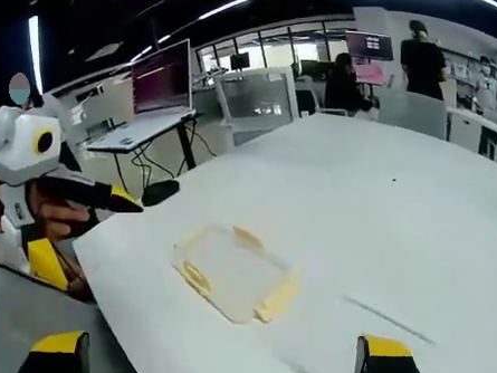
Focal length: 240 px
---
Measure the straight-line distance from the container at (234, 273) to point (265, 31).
About 502.0 cm, straight-line.
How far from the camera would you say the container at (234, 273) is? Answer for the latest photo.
Estimated at 30.9 cm.
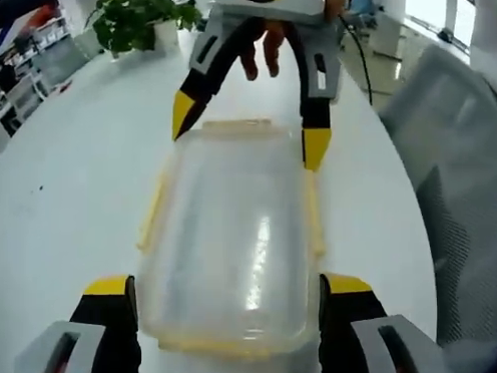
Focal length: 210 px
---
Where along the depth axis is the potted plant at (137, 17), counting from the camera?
The potted plant at (137, 17) sits about 40.0 cm away.
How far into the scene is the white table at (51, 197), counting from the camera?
The white table at (51, 197) sits about 23.9 cm away.
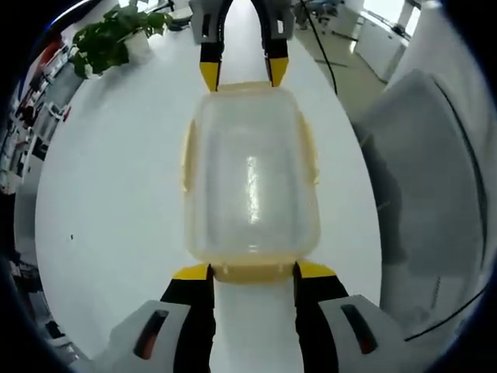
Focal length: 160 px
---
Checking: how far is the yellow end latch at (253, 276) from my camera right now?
I'd say 11.1 cm.
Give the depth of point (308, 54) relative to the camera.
Point (308, 54) sits about 30.2 cm away.
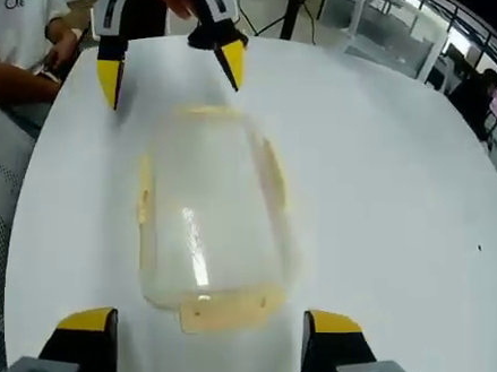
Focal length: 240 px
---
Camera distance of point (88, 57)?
Approximately 29.4 cm.
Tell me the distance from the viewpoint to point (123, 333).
Estimated at 11.7 cm.
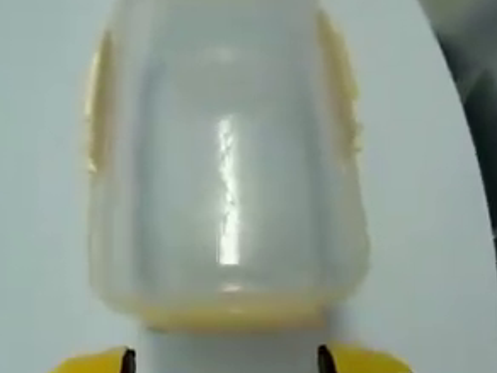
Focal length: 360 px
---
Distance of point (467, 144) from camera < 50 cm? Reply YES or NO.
YES
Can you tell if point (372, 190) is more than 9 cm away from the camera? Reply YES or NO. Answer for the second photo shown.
YES
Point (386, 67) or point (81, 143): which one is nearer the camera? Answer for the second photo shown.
Point (81, 143), it seems.
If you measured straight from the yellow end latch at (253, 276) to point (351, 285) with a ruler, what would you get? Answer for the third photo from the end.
~16.0 cm
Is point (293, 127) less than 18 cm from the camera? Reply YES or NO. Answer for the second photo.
NO
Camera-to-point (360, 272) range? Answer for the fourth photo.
It's 18.1 cm away.
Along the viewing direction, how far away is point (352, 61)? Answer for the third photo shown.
Roughly 147.7 cm.
